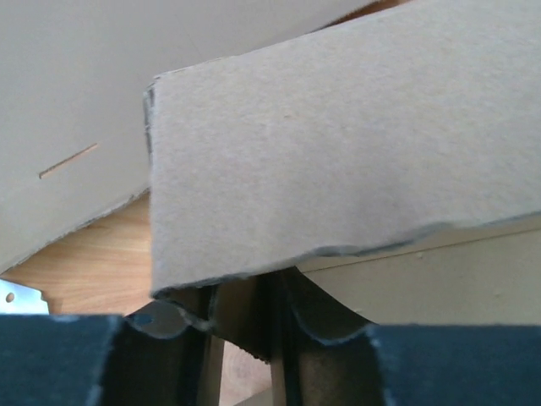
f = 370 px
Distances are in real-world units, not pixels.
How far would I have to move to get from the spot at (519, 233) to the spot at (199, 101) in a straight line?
about 0.244 meters

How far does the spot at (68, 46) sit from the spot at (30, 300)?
about 0.253 meters

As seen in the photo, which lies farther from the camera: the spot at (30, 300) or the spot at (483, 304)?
the spot at (30, 300)

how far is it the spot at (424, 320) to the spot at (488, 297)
about 0.042 meters

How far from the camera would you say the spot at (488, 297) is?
about 0.234 meters

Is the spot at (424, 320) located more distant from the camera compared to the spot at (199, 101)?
yes

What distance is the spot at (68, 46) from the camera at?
about 0.360 meters

